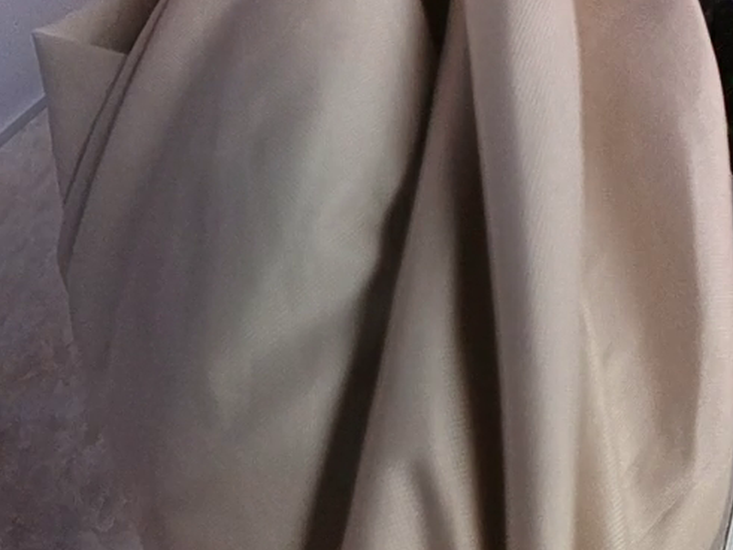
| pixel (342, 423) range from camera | 5.3 cm |
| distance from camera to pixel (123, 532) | 26.5 cm |
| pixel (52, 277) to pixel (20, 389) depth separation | 4.7 cm |
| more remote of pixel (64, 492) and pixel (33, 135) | pixel (33, 135) |
